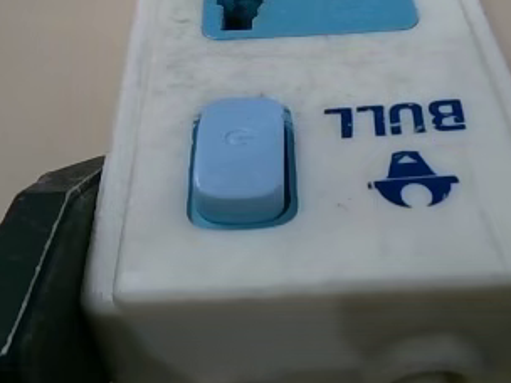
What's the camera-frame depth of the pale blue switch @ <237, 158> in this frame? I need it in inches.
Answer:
2.9 inches
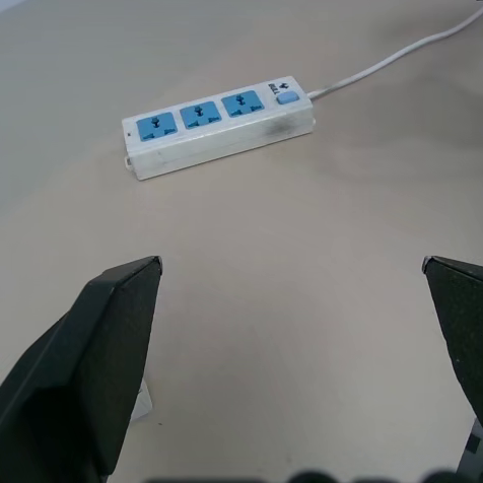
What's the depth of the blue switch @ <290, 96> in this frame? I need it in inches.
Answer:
14.9 inches
